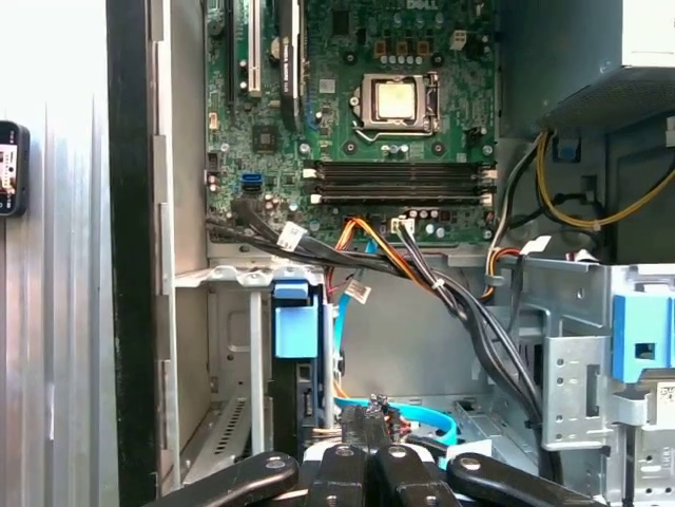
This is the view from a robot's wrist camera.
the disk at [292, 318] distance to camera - 21cm.
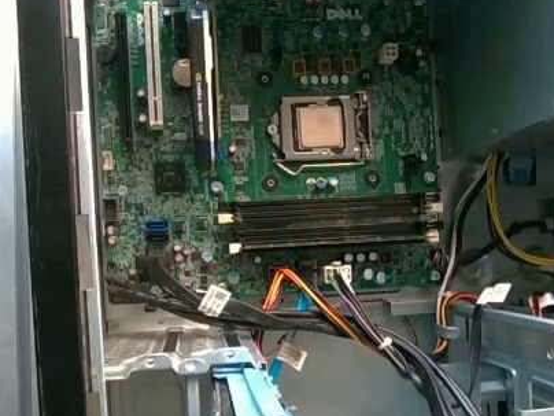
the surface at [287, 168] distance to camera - 40cm.
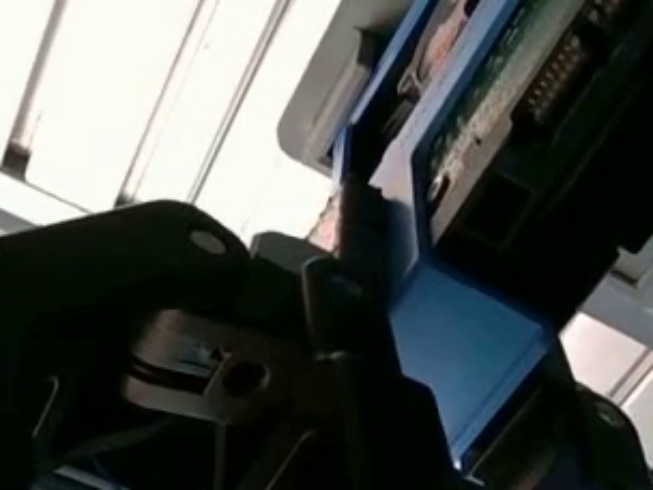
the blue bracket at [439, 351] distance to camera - 12cm.
